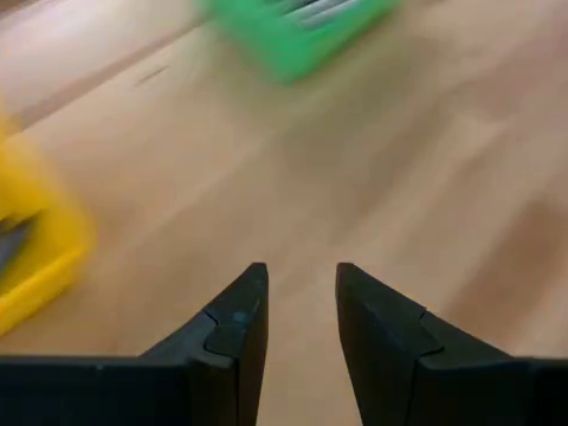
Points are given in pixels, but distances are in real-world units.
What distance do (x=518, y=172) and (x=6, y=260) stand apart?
0.299m

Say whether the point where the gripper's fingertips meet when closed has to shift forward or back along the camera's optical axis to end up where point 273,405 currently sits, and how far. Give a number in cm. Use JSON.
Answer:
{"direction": "forward", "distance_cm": 6.9}

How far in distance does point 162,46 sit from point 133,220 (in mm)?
113

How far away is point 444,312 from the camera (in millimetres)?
212

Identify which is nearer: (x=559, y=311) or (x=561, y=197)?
(x=559, y=311)

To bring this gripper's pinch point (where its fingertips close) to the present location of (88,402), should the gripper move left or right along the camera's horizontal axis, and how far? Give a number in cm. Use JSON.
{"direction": "left", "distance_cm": 2.4}

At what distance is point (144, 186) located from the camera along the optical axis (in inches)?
7.92

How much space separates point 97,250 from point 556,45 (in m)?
0.363

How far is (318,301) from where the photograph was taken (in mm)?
200

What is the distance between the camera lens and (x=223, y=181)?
0.211 meters

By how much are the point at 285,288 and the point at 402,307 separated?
126 mm

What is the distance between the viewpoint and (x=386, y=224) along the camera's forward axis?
0.223m

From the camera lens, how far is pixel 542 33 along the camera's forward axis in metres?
0.309

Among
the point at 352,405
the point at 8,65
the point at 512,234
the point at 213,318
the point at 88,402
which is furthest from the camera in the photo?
the point at 512,234

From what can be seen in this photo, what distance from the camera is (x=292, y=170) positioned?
222 mm

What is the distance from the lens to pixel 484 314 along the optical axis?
0.217m

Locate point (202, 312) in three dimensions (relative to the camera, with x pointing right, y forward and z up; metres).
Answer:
(-0.016, 0.073, -0.019)

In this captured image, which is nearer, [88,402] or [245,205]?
[88,402]

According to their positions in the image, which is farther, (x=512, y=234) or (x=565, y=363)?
(x=512, y=234)

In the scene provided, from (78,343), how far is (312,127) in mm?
171

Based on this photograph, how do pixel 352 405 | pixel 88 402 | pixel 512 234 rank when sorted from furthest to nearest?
pixel 512 234
pixel 352 405
pixel 88 402

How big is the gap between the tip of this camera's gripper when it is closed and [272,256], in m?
0.094

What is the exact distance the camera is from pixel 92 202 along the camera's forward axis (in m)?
0.193

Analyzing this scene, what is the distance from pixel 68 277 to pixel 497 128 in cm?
27.5

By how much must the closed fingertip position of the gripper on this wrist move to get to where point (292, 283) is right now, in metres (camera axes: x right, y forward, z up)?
(-0.002, 0.091, -0.017)

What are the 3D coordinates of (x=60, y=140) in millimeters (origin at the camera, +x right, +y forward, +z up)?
(-119, 200, 39)

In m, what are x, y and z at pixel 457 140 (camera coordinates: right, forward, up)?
(0.114, 0.255, 0.048)
